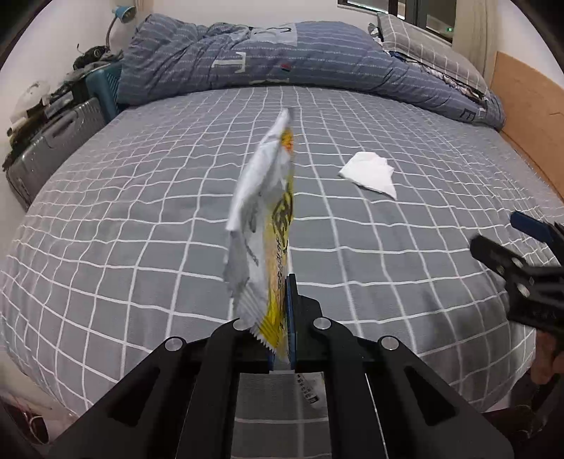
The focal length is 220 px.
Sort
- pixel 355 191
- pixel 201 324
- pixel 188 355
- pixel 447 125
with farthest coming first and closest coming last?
pixel 447 125 → pixel 355 191 → pixel 201 324 → pixel 188 355

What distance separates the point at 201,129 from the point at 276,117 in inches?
6.62

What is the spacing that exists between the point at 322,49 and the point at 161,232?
0.773 meters

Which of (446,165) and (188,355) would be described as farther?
(446,165)

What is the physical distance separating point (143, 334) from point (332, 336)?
0.153m

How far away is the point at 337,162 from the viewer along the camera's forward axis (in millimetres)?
304

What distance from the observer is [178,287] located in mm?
168

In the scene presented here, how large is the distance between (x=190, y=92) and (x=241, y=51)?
10.11 inches

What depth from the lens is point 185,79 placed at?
60.6 cm

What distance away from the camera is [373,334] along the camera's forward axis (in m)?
0.144

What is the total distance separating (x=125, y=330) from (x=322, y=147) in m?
0.365

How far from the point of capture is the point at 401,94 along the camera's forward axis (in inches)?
24.98

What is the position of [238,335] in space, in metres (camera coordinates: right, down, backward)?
(-0.016, 0.039, -0.075)

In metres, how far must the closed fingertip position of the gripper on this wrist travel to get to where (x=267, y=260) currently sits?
0.058

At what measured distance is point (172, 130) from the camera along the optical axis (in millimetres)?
414

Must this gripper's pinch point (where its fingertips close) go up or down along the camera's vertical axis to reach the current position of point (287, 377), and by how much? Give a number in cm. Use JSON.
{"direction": "down", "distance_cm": 6.3}

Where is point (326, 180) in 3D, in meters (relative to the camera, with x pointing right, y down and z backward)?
(0.061, -0.067, -0.272)

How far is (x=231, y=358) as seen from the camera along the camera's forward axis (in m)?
0.062

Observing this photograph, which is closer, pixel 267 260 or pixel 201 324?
pixel 267 260

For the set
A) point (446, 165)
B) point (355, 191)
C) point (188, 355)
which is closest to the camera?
point (188, 355)

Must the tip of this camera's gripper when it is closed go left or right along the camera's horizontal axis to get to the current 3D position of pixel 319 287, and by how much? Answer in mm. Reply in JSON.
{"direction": "right", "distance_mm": 33}

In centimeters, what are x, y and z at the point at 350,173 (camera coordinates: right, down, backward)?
(9.5, -7.9, -27.5)

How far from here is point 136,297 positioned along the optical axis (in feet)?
0.519

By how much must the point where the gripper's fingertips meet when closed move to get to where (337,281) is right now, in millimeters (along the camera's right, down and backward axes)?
(49, 7, -46)

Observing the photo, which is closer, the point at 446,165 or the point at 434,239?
the point at 434,239

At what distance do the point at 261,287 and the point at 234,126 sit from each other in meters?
0.424

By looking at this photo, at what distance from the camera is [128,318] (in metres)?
0.145
